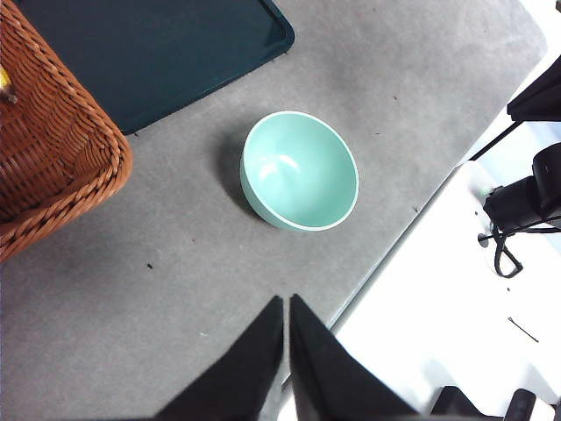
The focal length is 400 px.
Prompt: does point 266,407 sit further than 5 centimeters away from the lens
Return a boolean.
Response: true

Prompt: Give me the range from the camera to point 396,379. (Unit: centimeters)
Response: 40.3 centimeters from the camera.

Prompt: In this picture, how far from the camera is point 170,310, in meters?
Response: Point 170,310 sits about 0.330 meters away.

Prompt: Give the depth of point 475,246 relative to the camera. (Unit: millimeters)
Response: Somewhere near 517 millimeters.

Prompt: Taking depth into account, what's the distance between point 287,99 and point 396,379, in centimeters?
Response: It comes to 32.4 centimeters.

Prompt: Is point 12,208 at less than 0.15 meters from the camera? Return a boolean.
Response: false

